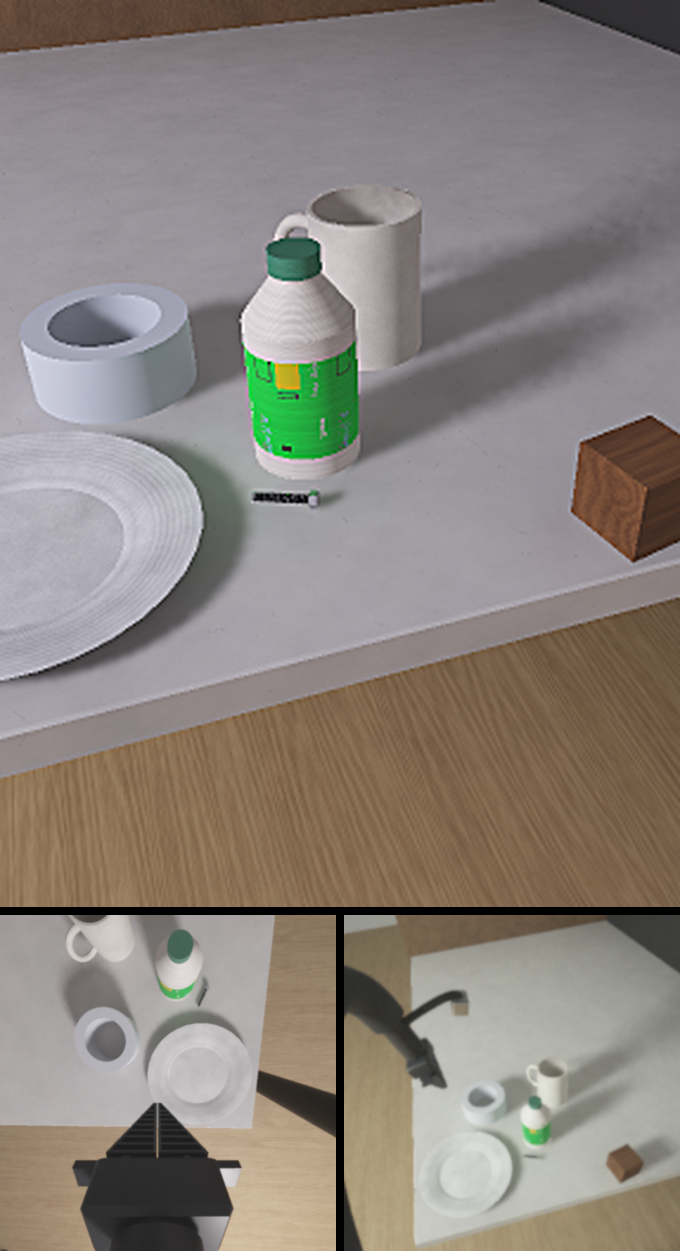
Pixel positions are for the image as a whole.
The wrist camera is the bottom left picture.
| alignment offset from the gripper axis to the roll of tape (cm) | left 12.9, then up 2.4 |
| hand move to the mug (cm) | left 7.8, then up 16.8, then forward 18.0 |
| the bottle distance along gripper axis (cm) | 12.5 |
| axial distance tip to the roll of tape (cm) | 20.0 |
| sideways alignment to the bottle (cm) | right 2.6 |
